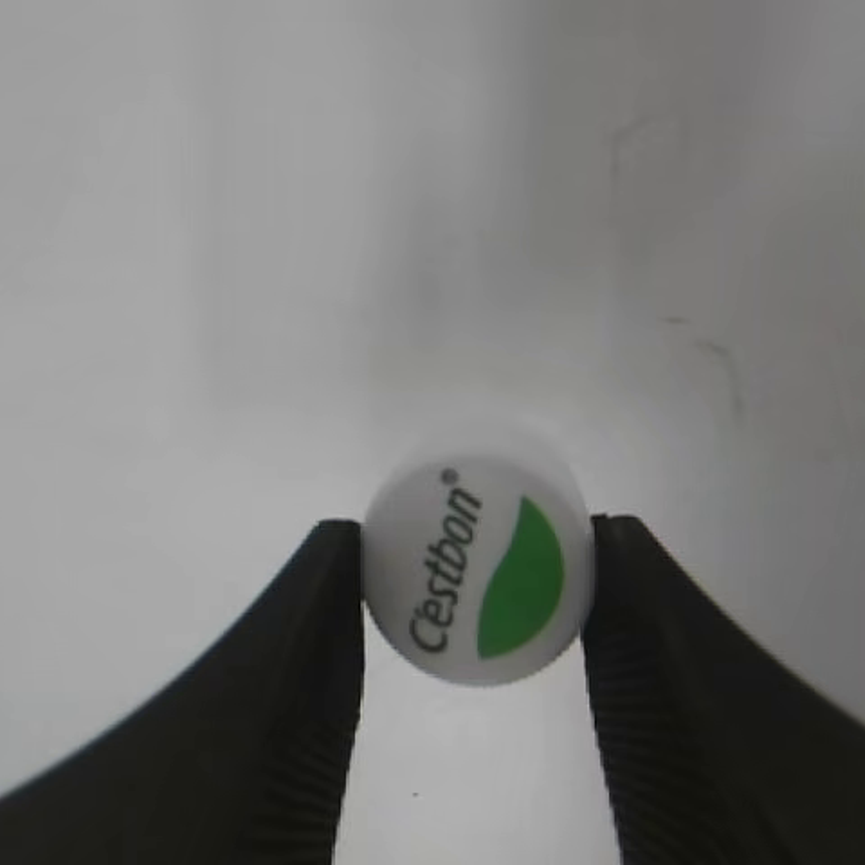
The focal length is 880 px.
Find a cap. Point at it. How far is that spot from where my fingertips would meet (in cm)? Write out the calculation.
Where the fingertips would meet: pixel (478, 585), depth ~ 12.1 cm
Cap: pixel (478, 573), depth ~ 11.0 cm
Forward = object depth - fingertip depth = 11.0 - 12.1 = -1.1 cm
Right of the fingertips ~ 0.0 cm
Down from the fingertips ~ -0.4 cm
Distance = sqrt(forward**2 + right**2 + down**2) = sqrt((-1.1)**2 + 0.0**2 + (-0.4)**2) = 1.2 cm
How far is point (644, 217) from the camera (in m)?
0.165
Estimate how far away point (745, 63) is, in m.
0.159
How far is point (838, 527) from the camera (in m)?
0.171
